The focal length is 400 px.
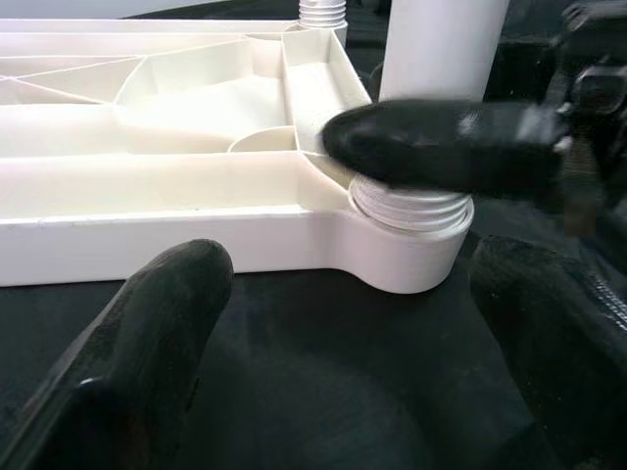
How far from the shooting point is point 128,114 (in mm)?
203

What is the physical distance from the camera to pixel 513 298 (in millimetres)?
78

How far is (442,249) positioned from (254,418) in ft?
0.264

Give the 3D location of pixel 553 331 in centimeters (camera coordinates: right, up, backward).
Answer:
(4.1, -1.7, -6.7)

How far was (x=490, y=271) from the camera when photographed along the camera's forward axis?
8.6 cm

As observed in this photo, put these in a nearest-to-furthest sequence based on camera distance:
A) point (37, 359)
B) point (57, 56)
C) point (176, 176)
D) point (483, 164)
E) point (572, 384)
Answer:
point (572, 384) → point (483, 164) → point (37, 359) → point (176, 176) → point (57, 56)

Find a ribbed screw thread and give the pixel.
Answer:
(411, 208)

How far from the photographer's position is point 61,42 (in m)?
0.297

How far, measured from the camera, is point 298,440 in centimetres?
11.1

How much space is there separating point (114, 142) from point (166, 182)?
0.066m

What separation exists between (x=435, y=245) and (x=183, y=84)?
0.767 feet

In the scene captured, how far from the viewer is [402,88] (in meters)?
0.103

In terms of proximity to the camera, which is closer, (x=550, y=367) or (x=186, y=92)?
(x=550, y=367)

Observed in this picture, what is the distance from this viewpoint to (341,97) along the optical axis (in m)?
0.278

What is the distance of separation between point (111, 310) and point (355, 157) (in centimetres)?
7.5

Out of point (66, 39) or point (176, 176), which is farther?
point (66, 39)

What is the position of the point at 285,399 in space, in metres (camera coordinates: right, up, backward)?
(-0.010, -0.050, -0.120)

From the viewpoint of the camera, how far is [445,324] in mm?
140
